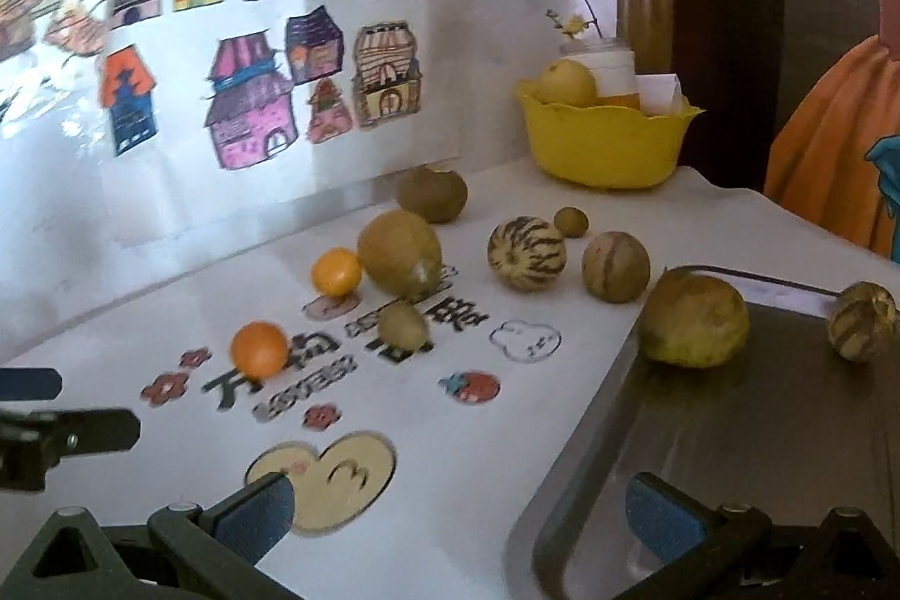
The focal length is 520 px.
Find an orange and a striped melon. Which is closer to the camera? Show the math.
Orange: pixel (260, 346), depth ≈ 26.9 cm
Striped melon: pixel (528, 256), depth ≈ 32.4 cm
Compare the depths: 26.9 < 32.4
Closer: orange
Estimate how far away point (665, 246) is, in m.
0.412
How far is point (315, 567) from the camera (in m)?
0.183
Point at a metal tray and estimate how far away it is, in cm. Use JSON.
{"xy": [791, 430], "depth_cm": 22.7}
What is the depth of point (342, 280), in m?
0.336
